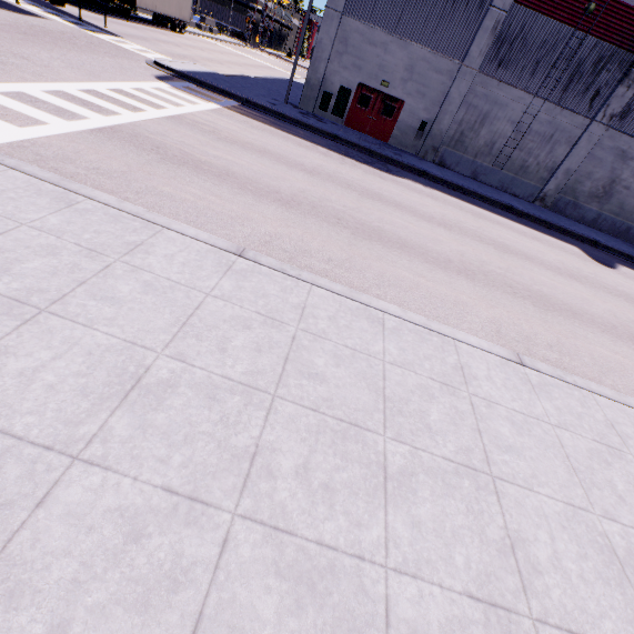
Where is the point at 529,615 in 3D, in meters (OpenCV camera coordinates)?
(1.68, 2.38, 2.84)

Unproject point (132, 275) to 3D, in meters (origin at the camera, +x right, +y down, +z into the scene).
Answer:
(-2.33, -0.51, 4.41)

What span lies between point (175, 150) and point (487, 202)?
52.5ft

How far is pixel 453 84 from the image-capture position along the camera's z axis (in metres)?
20.6

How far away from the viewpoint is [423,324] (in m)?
5.93

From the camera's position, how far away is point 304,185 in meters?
10.8

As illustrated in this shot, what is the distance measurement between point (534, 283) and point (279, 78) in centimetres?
3338

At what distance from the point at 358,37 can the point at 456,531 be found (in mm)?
24336

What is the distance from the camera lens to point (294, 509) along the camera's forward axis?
2843mm

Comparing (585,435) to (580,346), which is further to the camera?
(580,346)

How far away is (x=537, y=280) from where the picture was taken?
441 inches

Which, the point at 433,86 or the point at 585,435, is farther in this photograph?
the point at 433,86

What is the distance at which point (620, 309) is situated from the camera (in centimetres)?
1175

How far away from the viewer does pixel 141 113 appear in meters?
11.0

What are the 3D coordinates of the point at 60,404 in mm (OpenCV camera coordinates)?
(-2115, 724, 2830)

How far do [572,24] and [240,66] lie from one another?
2668 centimetres

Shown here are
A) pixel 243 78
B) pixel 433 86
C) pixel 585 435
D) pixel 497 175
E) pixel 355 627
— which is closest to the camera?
pixel 355 627

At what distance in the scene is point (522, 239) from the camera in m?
15.1

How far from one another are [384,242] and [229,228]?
4159 millimetres

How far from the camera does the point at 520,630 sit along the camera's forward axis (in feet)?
8.96

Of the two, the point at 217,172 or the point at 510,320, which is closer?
the point at 510,320

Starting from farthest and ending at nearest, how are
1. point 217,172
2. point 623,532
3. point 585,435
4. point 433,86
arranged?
point 433,86, point 217,172, point 585,435, point 623,532

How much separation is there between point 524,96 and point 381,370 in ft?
76.3
